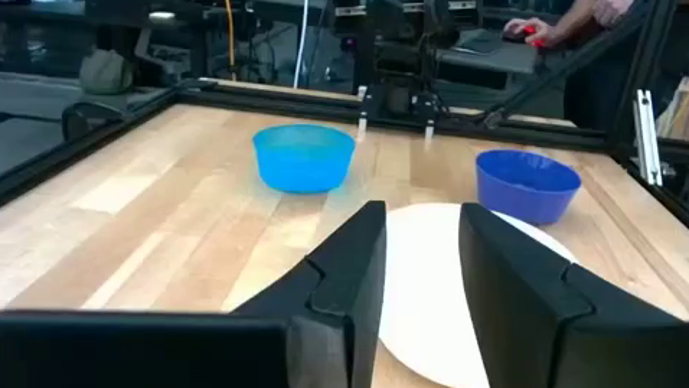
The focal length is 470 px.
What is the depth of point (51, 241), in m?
0.379
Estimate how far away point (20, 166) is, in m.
0.462
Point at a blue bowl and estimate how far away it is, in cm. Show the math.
Position in the image: (304, 152)
Edges: (257, 158), (350, 158)
Size in the image = 350 - 257 = 93 px
Real size ~ 10.0 cm
Distance = focal length * real size / size in the image = 470 * 10.0 / 93 = 50.5 cm
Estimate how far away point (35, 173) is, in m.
0.457
